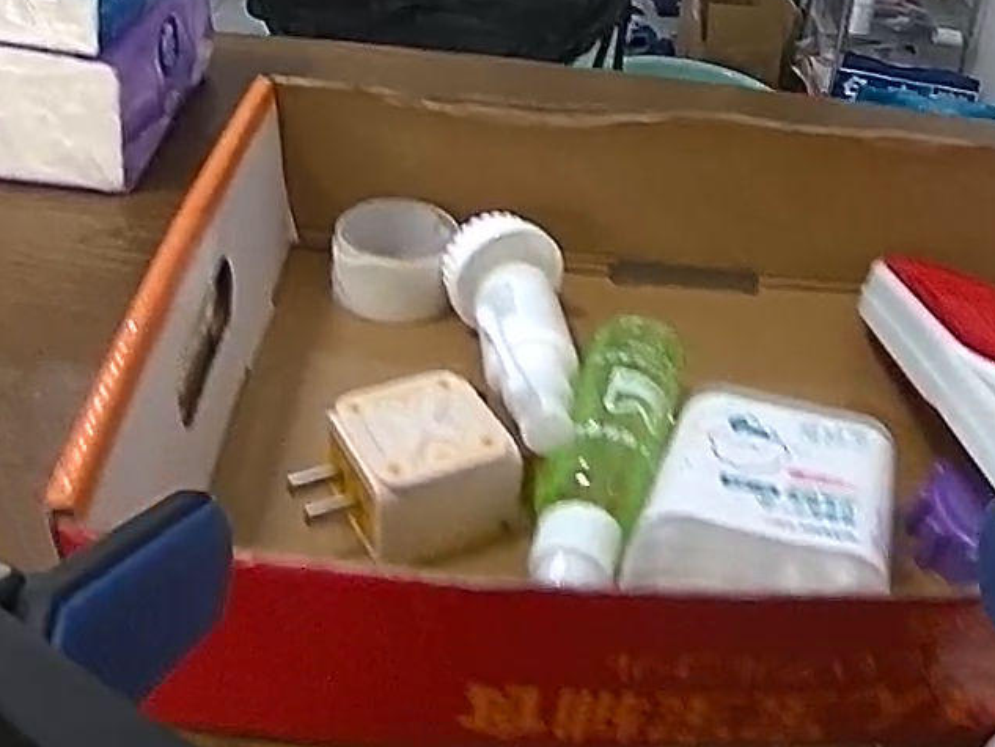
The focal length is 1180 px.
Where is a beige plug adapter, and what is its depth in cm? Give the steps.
Pixel: (423, 464)
Endpoints: (365, 389), (448, 555)
Size in pixels = √((448 - 365)² + (555 - 389)²) = 186 px
Actual size ≈ 5.2 cm
Distance = focal length · actual size / size in pixels = 1180 · 5.2 / 186 = 33.0 cm
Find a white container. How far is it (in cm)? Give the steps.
Pixel: (766, 493)
Endpoints: (650, 489), (894, 496)
Size in pixels = √((894 - 650)² + (496 - 489)²) = 244 px
Actual size ≈ 6.4 cm
Distance = focal length · actual size / size in pixels = 1180 · 6.4 / 244 = 31.0 cm
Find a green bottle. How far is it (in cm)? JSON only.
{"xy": [609, 437], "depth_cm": 32.2}
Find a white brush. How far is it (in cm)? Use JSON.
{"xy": [517, 327], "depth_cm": 35.3}
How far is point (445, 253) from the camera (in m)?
0.40
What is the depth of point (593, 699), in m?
0.24
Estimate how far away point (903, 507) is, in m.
0.36
